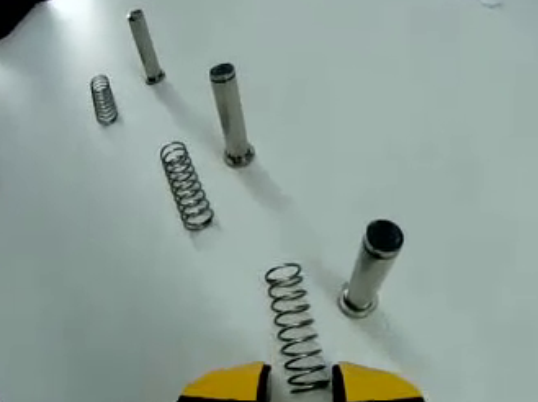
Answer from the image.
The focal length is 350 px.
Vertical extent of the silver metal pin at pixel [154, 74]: 56 mm.
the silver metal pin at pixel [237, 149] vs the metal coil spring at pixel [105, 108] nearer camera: The silver metal pin.
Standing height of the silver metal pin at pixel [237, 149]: 58 mm.
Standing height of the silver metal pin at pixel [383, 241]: 59 mm.
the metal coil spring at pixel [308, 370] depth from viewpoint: 124 mm.
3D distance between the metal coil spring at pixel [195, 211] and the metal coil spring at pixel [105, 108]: 118 mm.
